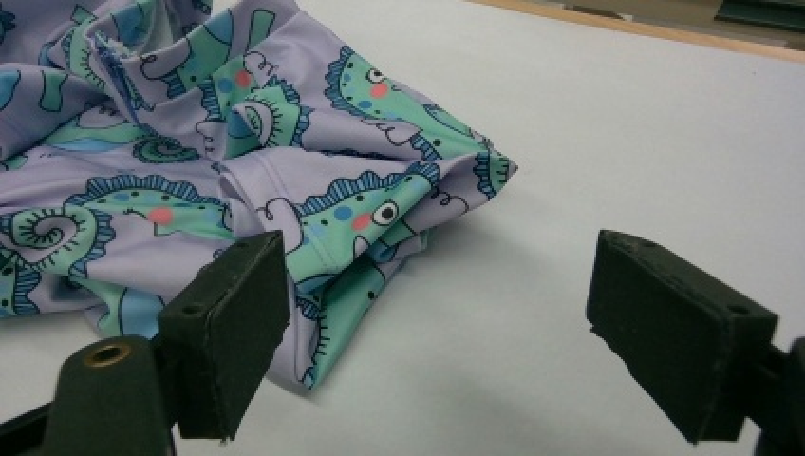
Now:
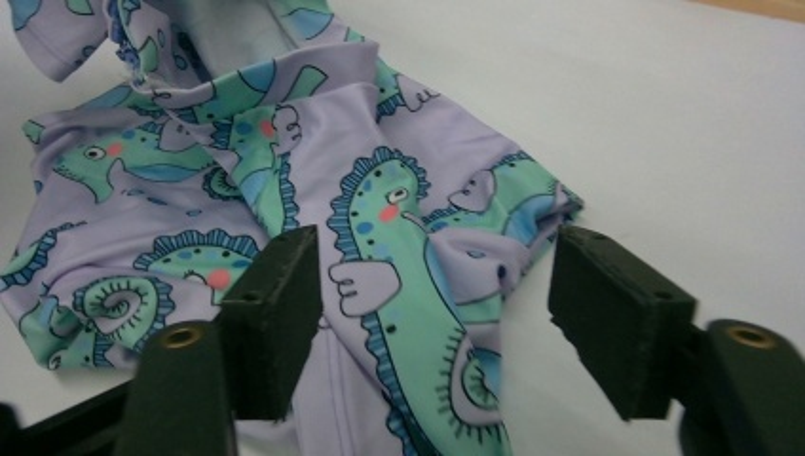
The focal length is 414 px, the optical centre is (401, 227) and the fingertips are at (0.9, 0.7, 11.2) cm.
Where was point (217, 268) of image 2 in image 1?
[158, 207]
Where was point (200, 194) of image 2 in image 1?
[130, 158]
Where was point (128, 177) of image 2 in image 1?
[46, 147]
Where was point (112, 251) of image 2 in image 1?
[39, 190]
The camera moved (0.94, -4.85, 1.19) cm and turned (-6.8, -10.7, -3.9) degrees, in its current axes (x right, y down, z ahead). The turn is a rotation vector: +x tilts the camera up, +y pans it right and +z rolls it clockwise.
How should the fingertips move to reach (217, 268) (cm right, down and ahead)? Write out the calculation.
Match in image 1: (158, 207)
Lens distortion: small
Corrected for the turn = (158, 207) rotated by (6.8, 10.7, 3.9) degrees = (253, 148)
Parallax in y = 148 - 268 = -120 px
Pixels from centre = 148 - 227 = -79 px
Depth = (focal length * move down - pixels from centre * move ahead) / parallax = (414 * (-4.85) - (-79) * 1.19) / (-120) = (-2007.9 - (-94.01)) / (-120) = -1913.89 / (-120) = 15.9 cm
Right of the camera = (x - centre x) * depth / focal length = (217 - 401) * 15.9 / 414 = -7.1 cm
Down from the camera = (y - centre y) * depth / focal length = (268 - 227) * 15.9 / 414 = 1.6 cm
From the fingertips = (right, down, depth) - fingertips = (-7.1, 1.6, 15.9) - (0.9, 0.7, 11.2) = (-8.0, 0.9, 4.7) cm
If I closed now, would that point be between the fingertips? no
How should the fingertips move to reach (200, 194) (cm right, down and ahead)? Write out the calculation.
Match in image 1: (130, 158)
Lens distortion: small
Corrected for the turn = (130, 158) rotated by (6.8, 10.7, 3.9) degrees = (230, 101)
Parallax in y = 101 - 194 = -93 px
Pixels from centre = 101 - 227 = -126 px
Depth = (focal length * move down - pixels from centre * move ahead) / parallax = (414 * (-4.85) - (-126) * 1.19) / (-93) = (-2007.9 - (-149.94)) / (-93) = -1857.96 / (-93) = 20.0 cm
Right of the camera = (x - centre x) * depth / focal length = (200 - 401) * 20.0 / 414 = -9.7 cm
Down from the camera = (y - centre y) * depth / focal length = (194 - 227) * 20.0 / 414 = -1.6 cm
From the fingertips = (right, down, depth) - fingertips = (-9.7, -1.6, 20.0) - (0.9, 0.7, 11.2) = (-10.6, -2.3, 8.8) cm
If I closed now, would that point be between the fingertips? no
